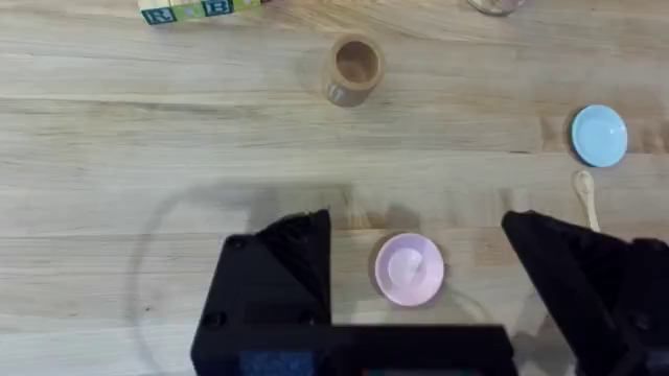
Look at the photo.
- The pink plate near (411, 268) less wide than 0.04 meters?
- No
- How far from the camera would you say the pink plate near (411, 268) is?
- 0.428 meters
- What's the range from the camera to the light blue plate near (599, 136)?
- 0.483 meters
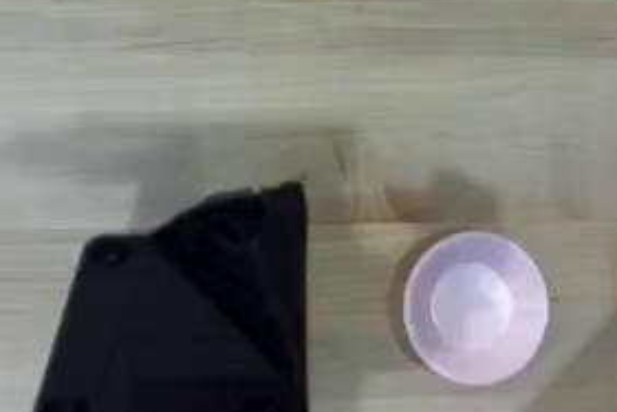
- How far from the camera would you say the pink plate is?
- 0.428 meters
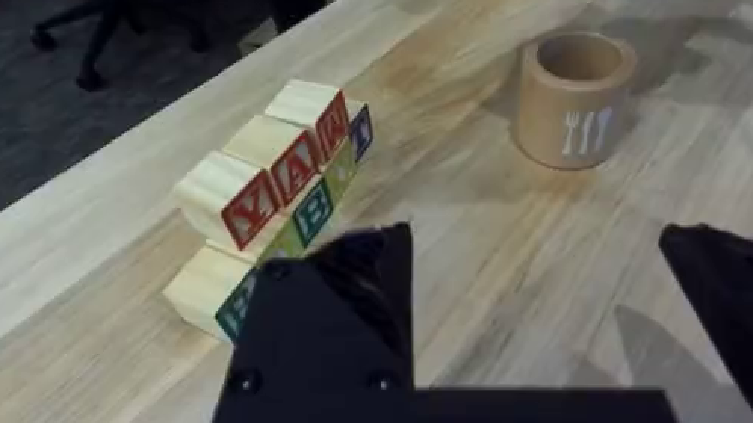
- How far from the camera would you say the container is?
- 0.279 meters
